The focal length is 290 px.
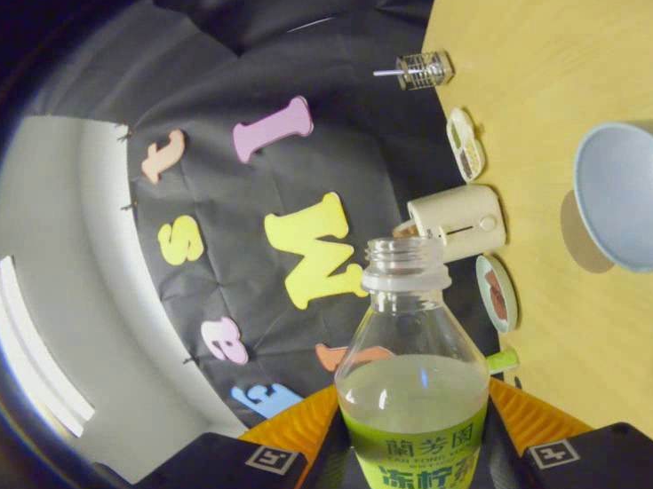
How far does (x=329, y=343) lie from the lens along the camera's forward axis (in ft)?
2.88

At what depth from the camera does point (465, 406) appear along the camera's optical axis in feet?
0.24

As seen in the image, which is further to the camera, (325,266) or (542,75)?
(325,266)

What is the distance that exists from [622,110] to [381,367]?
9.55 inches

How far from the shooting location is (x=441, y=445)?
0.07 m

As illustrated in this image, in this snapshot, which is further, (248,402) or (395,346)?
(248,402)

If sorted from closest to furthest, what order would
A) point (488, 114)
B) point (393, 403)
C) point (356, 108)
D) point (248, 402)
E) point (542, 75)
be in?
point (393, 403)
point (542, 75)
point (488, 114)
point (356, 108)
point (248, 402)

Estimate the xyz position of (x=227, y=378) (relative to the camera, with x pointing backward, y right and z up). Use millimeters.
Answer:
(-1096, -494, -651)

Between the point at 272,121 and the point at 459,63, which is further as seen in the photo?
the point at 272,121

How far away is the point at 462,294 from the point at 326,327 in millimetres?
433

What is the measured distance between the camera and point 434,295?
0.09m

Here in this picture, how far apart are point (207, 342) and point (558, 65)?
4.338 ft

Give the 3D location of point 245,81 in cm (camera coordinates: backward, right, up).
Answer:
(-81.6, -34.3, 64.1)

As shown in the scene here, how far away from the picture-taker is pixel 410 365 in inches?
3.29

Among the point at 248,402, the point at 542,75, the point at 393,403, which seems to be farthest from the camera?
the point at 248,402

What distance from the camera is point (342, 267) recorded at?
32.25 inches

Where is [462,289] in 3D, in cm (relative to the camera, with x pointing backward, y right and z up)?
(-73.0, 37.7, -14.7)

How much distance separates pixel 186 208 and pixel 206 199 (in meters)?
0.12

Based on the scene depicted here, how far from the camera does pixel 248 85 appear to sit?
2.677ft

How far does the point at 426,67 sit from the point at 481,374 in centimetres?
57.2

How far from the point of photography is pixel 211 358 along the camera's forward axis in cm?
108.1

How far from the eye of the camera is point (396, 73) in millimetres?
472

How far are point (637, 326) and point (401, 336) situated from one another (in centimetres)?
22.3
